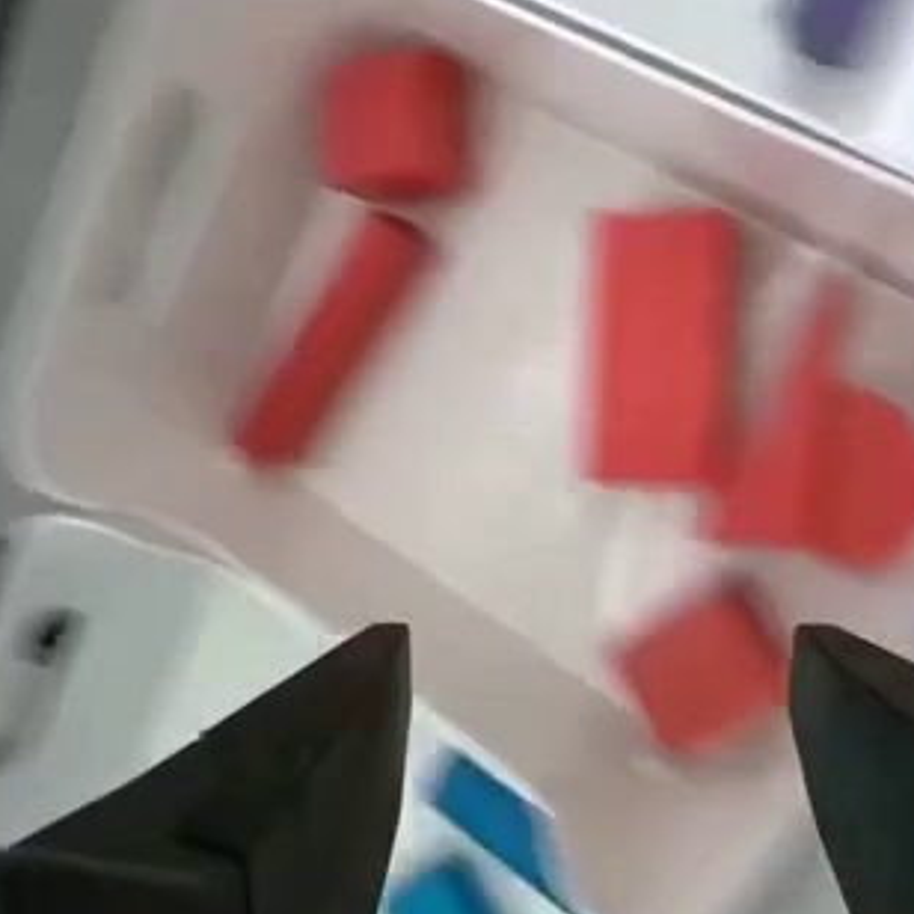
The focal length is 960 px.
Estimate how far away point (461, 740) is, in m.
0.21
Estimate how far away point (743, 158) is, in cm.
17.6
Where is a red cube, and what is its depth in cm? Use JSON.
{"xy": [396, 123], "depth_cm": 23.0}
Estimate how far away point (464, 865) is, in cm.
27.8
